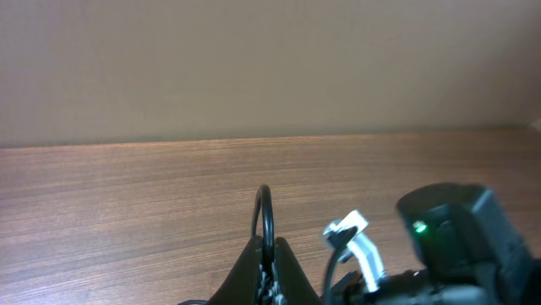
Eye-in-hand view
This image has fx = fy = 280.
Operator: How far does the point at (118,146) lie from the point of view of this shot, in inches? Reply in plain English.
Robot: The depth of the point at (118,146) is 21.5 inches.
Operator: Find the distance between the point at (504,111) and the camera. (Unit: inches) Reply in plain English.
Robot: Measured from the camera, the point at (504,111) is 29.4 inches away.
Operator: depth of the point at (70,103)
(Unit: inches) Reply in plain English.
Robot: Along the camera's viewing axis, the point at (70,103) is 19.0 inches out.
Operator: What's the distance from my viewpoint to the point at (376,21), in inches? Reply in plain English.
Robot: The depth of the point at (376,21) is 19.1 inches.
